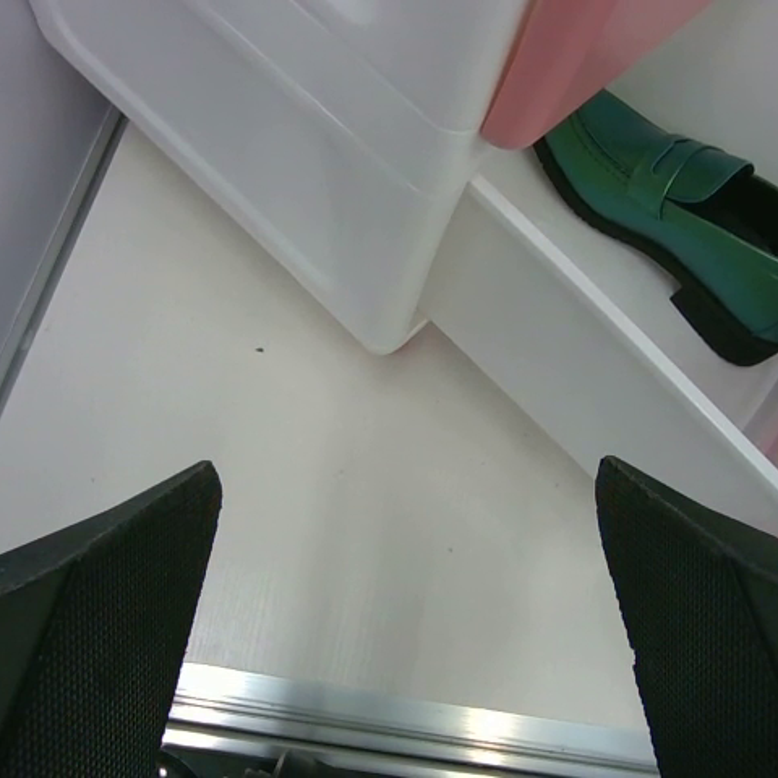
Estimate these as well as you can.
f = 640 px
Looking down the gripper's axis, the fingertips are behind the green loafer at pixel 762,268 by 25.5 cm.
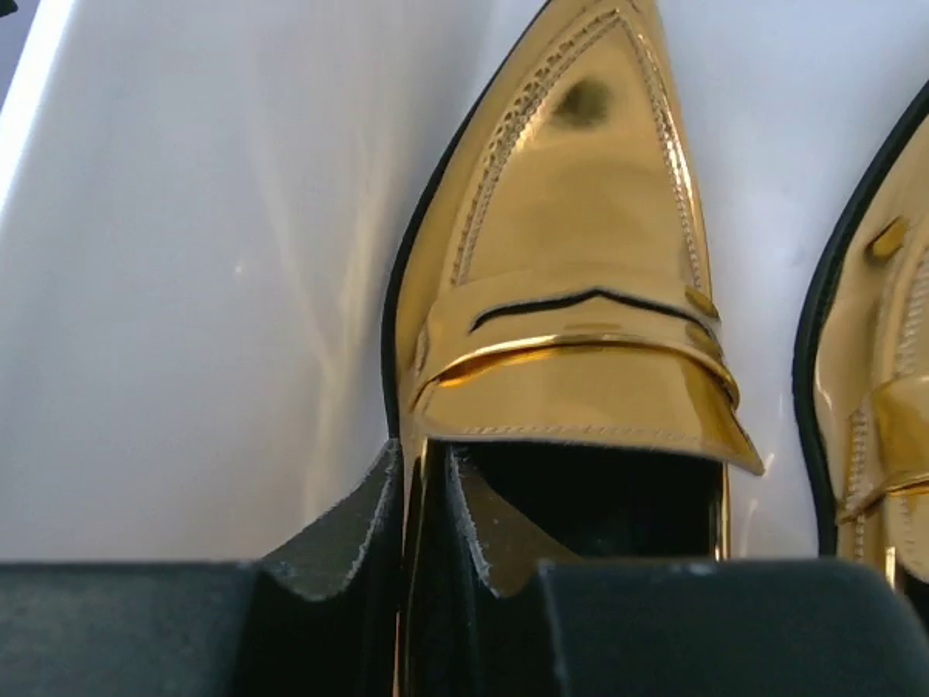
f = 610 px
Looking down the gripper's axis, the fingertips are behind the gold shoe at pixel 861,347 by 2.9 cm.
